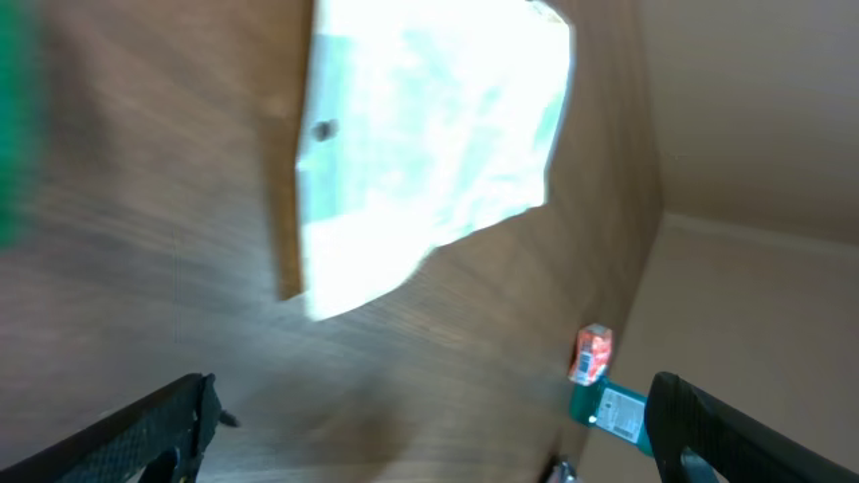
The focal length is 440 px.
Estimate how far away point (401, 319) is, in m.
0.253
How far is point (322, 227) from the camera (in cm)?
18.5
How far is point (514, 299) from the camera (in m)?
0.375
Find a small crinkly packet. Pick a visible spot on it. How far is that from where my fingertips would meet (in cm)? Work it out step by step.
Where the fingertips would meet: pixel (425, 396), depth ≈ 9.5 cm
Small crinkly packet: pixel (588, 368), depth ≈ 54.6 cm
Forward = object depth - fingertip depth = 54.6 - 9.5 = 45.1 cm
Right of the fingertips ≈ 20.0 cm
Down from the fingertips ≈ 12.5 cm
Total distance = sqrt(forward^2 + right^2 + down^2) = sqrt(45.1^2 + 20.0^2 + 12.5^2) = 50.9 cm
